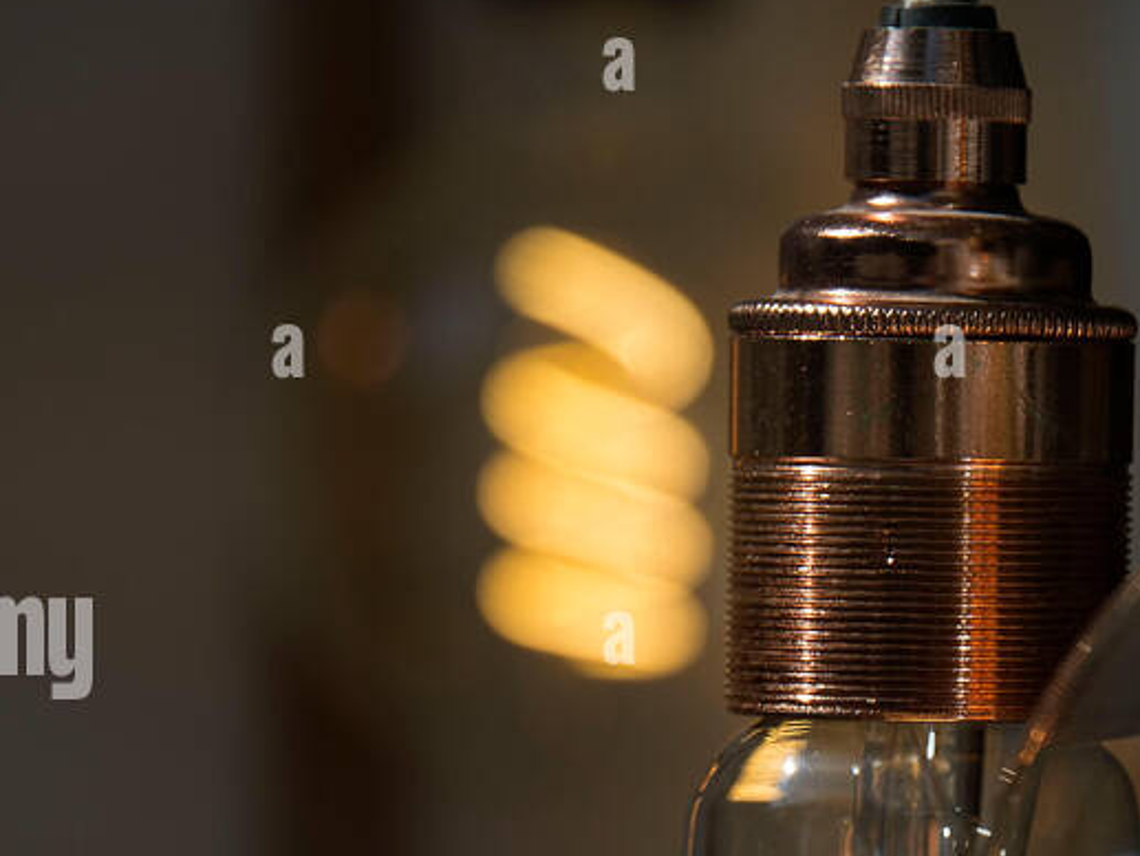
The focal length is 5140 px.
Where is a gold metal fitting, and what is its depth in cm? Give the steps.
Pixel: (927, 409)
Edges: (896, 715), (958, 16)
Size in pixels = sqrt((958 - 896)^2 + (715 - 16)^2) = 702 px
Physical size ≈ 6.9 cm
Distance from the camera = focal length * physical size / size in pixels = 5140 * 6.9 / 702 = 50.5 cm
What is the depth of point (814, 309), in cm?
50.5
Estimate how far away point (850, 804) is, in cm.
52.1
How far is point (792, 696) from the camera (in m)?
0.511
